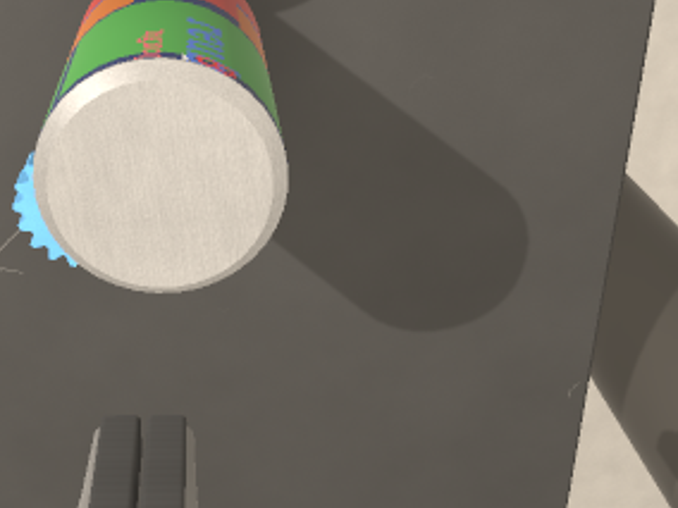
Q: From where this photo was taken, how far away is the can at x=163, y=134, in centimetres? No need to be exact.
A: Looks like 23 centimetres.
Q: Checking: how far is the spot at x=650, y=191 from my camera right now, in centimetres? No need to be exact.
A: It's about 116 centimetres away.
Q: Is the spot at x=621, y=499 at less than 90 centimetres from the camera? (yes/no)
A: No.
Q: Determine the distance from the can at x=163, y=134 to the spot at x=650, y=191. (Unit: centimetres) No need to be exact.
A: Just about 101 centimetres.
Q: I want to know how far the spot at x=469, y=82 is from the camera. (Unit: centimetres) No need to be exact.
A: Estimated at 37 centimetres.
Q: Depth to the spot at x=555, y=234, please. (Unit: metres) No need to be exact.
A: It's about 0.41 metres away.
